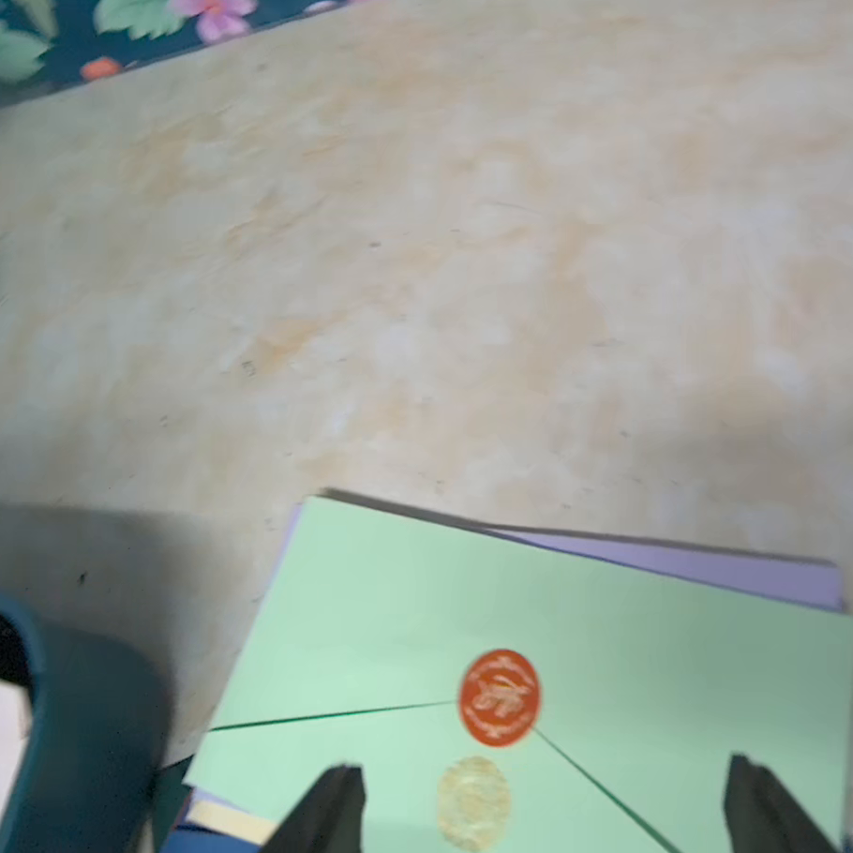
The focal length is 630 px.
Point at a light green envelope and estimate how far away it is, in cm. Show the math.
Pixel: (570, 605)
Endpoints: (274, 575), (847, 828)
Size in the image = √((847 − 274)² + (828 − 575)²) = 626 px
Physical size ≈ 22.4 cm
Distance = focal length × physical size / size in the image = 630 × 22.4 / 626 = 22.5 cm
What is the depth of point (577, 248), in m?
0.298
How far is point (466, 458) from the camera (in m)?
0.274
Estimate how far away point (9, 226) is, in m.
0.467
